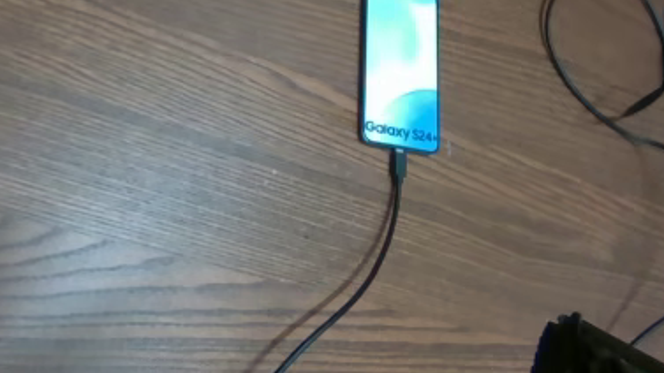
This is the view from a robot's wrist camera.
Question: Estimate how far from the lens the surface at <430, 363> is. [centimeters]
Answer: roughly 47.8 centimeters

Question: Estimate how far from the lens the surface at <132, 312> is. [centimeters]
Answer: roughly 36.6 centimeters

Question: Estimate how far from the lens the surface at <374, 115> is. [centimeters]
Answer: roughly 47.6 centimeters

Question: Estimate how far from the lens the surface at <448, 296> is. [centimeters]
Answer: roughly 49.6 centimeters

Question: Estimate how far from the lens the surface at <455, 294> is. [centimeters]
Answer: roughly 50.0 centimeters

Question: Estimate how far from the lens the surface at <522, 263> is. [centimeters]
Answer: roughly 54.2 centimeters

